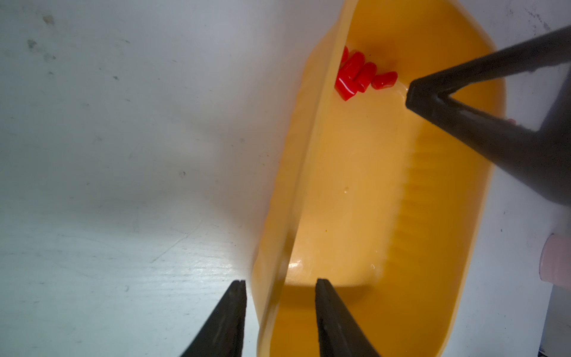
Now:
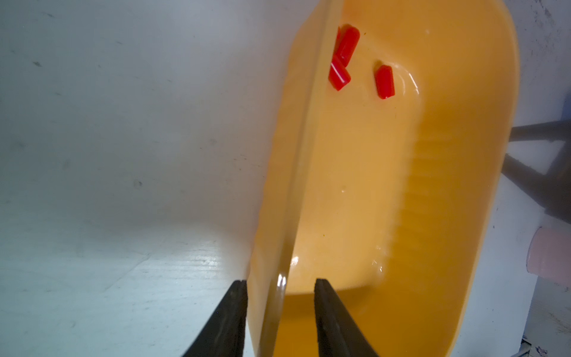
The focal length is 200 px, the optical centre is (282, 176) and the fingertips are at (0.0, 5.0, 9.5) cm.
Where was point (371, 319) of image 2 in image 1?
[370, 317]
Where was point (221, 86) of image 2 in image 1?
[248, 94]
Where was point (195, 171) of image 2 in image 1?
[226, 165]
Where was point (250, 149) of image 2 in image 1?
[270, 148]
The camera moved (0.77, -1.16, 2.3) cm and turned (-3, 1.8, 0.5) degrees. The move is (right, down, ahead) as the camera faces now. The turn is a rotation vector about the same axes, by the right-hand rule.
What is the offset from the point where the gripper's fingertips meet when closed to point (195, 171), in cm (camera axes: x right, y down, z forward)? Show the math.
Match in image 1: (226, 165)
Lens distortion: small
Corrected for the turn = (226, 165) rotated by (3, -1.8, -0.5) degrees = (219, 155)
Disparity in x = 219 − 195 = 24 px
Pixels from centre = 219 − 282 = -63 px
Depth = (focal length × move right − pixels from centre × move ahead) ÷ disparity = (200 × 0.77 − (-63) × 2.3) ÷ 24 = (154 − (-144.9)) ÷ 24 = 298.9 ÷ 24 = 12.5 cm
Right of the camera = (x − centre x) × depth ÷ focal length = (195 − 282) × 12.5 ÷ 200 = -5.4 cm
Down from the camera = (y − centre y) × depth ÷ focal length = (171 − 176) × 12.5 ÷ 200 = -0.3 cm
Offset = (right, down, depth) − fingertips = (-5.4, -0.3, 12.5) − (0.0, 5.0, 9.5) = (-5.4, -5.3, 3.0) cm
Between the fingers? no
